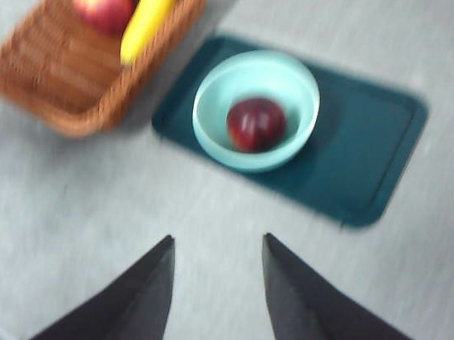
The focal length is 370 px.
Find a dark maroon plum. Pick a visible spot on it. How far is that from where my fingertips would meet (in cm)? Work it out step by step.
Where the fingertips would meet: pixel (220, 246), depth ≈ 12.3 cm
Dark maroon plum: pixel (255, 120), depth ≈ 35.1 cm
Ahead = object depth - fingertip depth = 35.1 - 12.3 = 22.8 cm
Right of the fingertips ≈ 3.5 cm
Down from the fingertips ≈ -6.4 cm
Total distance = √(ahead² + right² + down²) = √(22.8² + 3.5² + (-6.4)²) = 23.9 cm
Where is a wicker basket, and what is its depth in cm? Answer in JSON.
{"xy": [56, 66], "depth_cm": 50.0}
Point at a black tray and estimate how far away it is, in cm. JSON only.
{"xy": [346, 172], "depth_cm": 37.1}
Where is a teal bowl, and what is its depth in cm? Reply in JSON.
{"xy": [266, 74], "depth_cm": 39.1}
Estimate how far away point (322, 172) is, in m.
0.38
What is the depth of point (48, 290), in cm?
38.4
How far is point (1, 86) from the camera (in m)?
0.44
